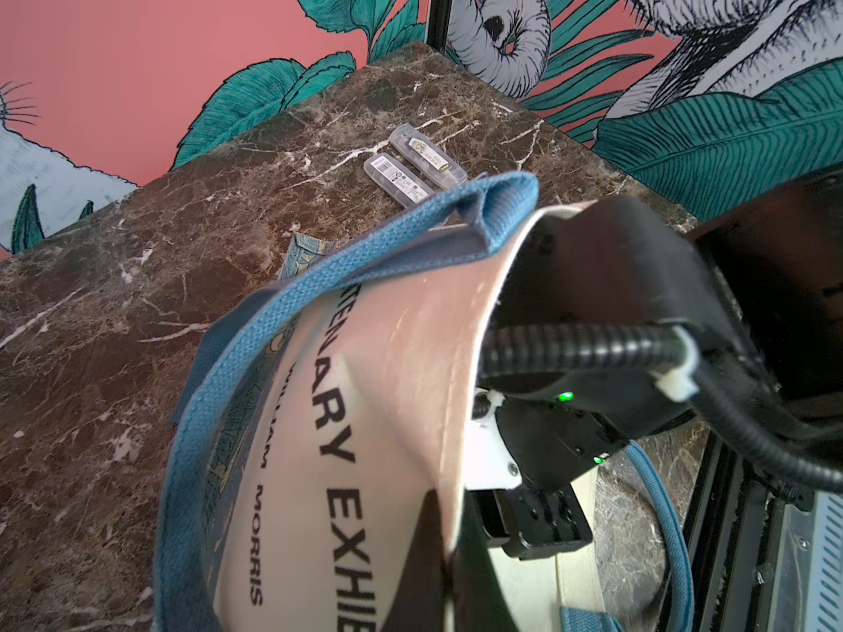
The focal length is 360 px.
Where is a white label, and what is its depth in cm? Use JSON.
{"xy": [419, 146], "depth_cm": 53.9}
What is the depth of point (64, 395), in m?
0.326
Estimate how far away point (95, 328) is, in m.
0.358
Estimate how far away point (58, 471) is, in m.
0.300
